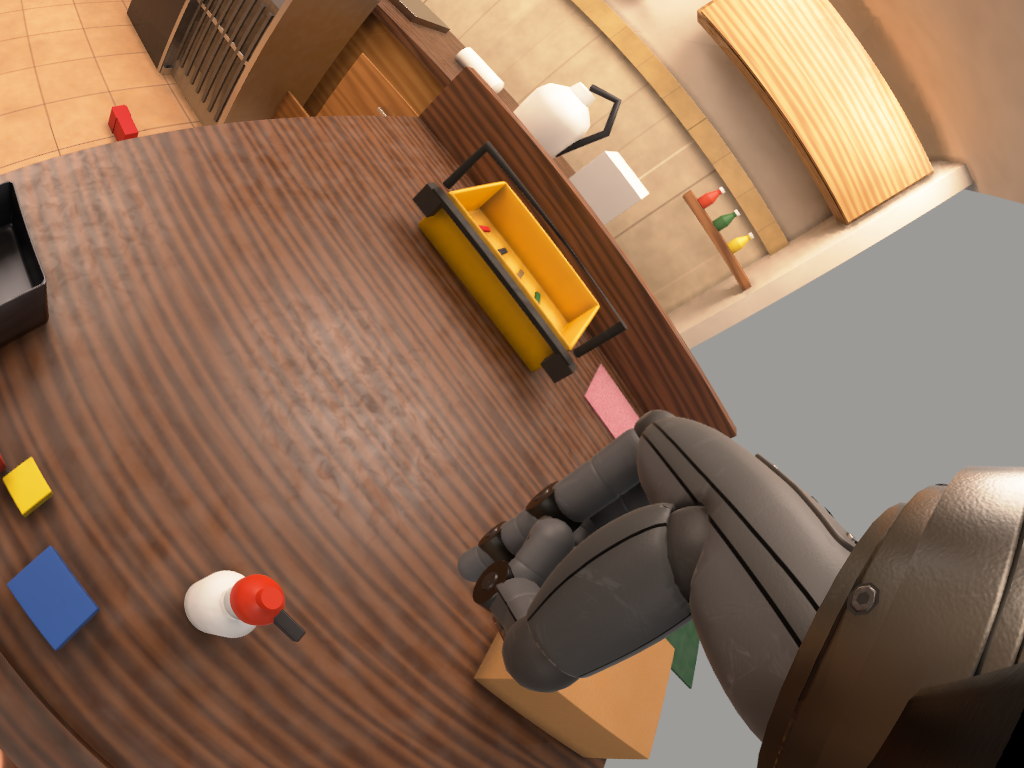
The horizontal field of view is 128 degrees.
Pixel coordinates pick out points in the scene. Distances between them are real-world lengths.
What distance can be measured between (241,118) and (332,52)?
0.51 meters

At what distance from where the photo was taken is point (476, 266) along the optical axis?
3.520 ft

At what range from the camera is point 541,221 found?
140.1 centimetres

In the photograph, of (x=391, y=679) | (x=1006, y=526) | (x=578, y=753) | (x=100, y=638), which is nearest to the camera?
(x=1006, y=526)

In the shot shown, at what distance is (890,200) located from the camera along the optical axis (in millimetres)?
1536

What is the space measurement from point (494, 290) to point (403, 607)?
73.8 centimetres

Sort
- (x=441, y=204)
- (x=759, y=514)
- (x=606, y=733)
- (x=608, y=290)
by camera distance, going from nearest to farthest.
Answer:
(x=759, y=514), (x=606, y=733), (x=441, y=204), (x=608, y=290)

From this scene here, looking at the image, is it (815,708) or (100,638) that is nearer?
(815,708)

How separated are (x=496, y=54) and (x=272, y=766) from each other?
10.067ft

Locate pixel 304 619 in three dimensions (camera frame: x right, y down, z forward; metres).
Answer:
(-0.273, 0.310, 0.506)

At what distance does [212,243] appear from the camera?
633mm

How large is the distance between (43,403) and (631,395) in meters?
1.56

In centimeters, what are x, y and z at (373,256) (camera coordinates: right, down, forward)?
(-29.4, -27.1, 91.7)

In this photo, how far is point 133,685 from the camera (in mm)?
305

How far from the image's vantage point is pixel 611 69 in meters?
2.07

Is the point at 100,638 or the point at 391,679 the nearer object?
the point at 100,638

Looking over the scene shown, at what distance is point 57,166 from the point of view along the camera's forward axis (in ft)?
1.39

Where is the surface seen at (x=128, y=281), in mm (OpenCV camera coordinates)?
(-564, -151, 496)

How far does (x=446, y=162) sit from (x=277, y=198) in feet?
2.35

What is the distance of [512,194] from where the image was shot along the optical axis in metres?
1.28

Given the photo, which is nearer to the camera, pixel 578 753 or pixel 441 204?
pixel 578 753

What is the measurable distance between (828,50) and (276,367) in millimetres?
2391

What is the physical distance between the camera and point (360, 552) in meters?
0.62
